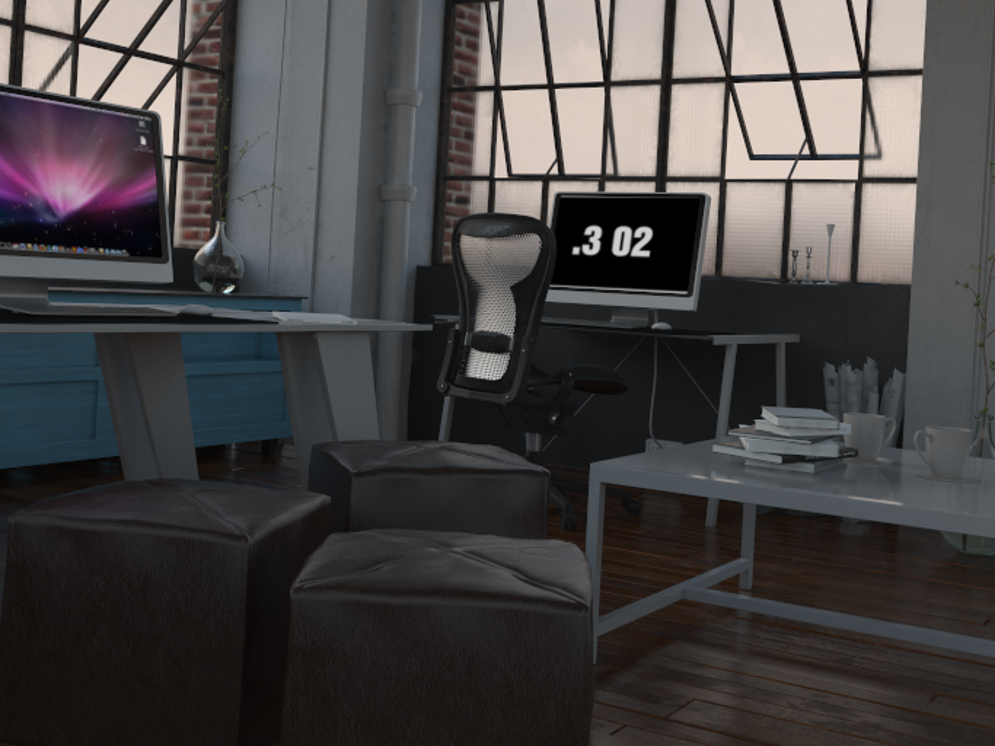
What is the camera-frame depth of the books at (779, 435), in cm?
301.5
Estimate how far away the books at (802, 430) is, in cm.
299.9
